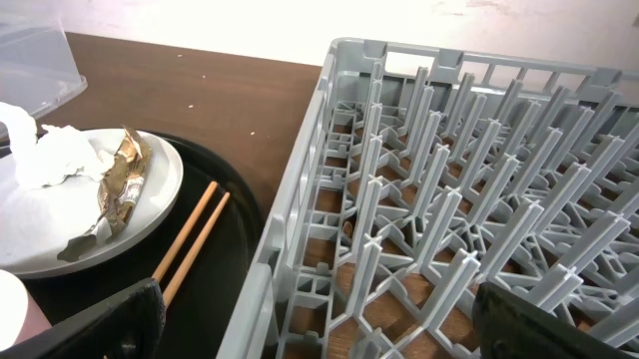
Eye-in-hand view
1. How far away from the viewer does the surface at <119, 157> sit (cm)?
31.9 centimetres
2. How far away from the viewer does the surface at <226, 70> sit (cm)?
58.3 centimetres
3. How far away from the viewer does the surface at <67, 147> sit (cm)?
29.8 centimetres
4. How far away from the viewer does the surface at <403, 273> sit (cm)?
26.5 centimetres
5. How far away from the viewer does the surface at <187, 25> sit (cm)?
60.7 centimetres
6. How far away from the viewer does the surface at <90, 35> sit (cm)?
66.1 centimetres
